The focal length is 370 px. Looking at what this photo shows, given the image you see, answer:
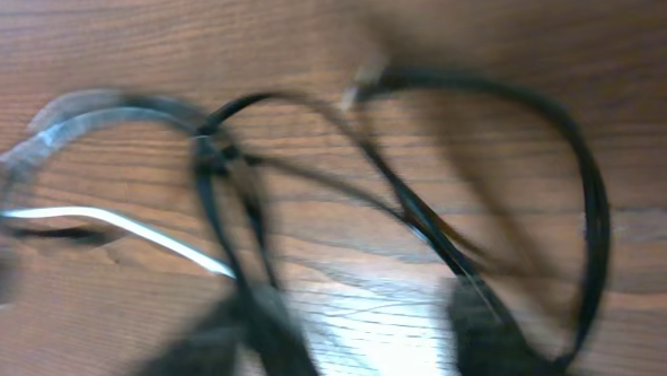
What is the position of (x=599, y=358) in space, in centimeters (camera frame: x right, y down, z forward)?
(12.3, 7.8, 16.5)

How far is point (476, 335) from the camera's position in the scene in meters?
0.074

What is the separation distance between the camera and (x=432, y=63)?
192mm

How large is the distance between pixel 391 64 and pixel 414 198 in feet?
0.242

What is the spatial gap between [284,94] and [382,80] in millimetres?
60

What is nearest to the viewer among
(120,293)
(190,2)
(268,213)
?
(268,213)

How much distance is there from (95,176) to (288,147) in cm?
16.8

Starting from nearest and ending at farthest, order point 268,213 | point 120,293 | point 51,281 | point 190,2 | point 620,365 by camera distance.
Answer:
point 620,365
point 268,213
point 190,2
point 120,293
point 51,281

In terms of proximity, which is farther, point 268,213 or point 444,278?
point 268,213

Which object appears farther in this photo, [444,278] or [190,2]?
[190,2]

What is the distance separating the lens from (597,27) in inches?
6.50

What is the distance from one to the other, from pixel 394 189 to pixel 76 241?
258mm

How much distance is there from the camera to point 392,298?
200 millimetres

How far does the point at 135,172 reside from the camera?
26.7 cm

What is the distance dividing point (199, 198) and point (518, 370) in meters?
0.224

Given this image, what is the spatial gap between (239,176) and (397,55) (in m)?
0.120

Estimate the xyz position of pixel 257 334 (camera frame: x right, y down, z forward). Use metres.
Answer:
(-0.047, 0.091, 0.226)

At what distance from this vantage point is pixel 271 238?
0.227 m

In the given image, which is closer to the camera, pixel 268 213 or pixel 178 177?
pixel 268 213

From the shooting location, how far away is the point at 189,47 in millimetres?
249

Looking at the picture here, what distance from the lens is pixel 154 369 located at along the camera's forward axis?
0.060 metres

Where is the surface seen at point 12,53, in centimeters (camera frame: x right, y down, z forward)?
(-27.7, -11.6, 31.7)

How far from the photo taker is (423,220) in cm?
19.4
